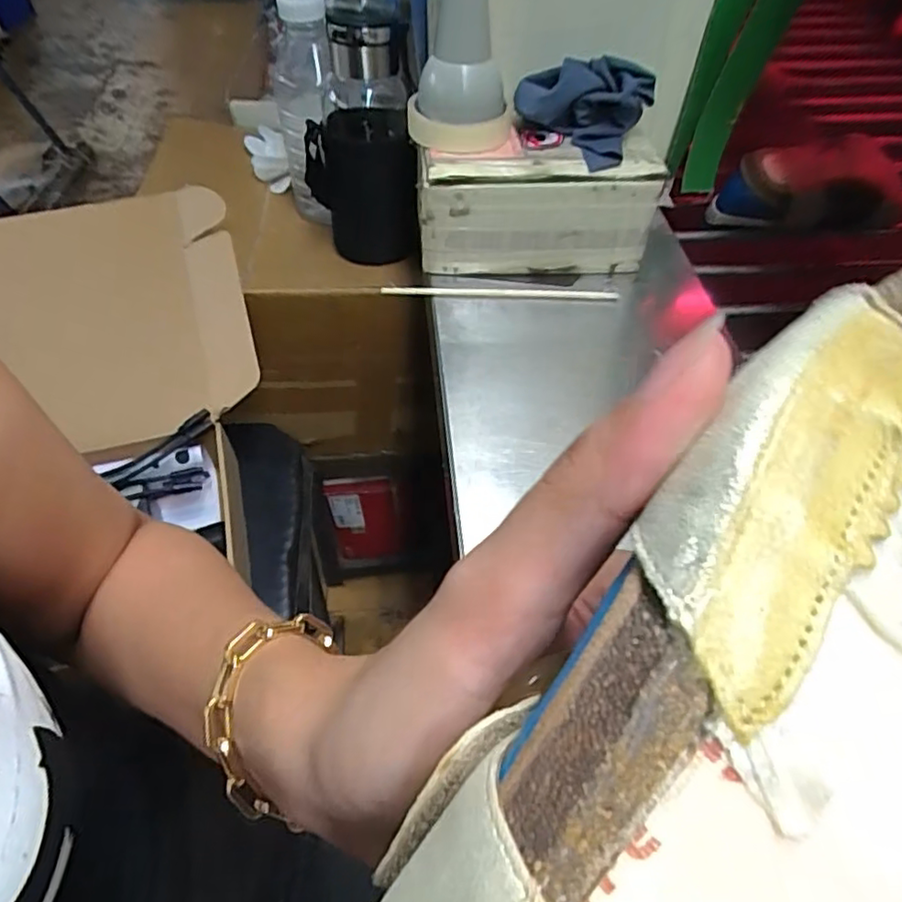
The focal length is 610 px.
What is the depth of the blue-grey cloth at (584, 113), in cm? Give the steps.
Edges: (514, 103), (653, 103)
True size ≈ 11.1 cm
Apparent size = 653 - 514 = 139 px
Depth = focal length × true size / apparent size = 610 × 11.1 / 139 = 48.7 cm
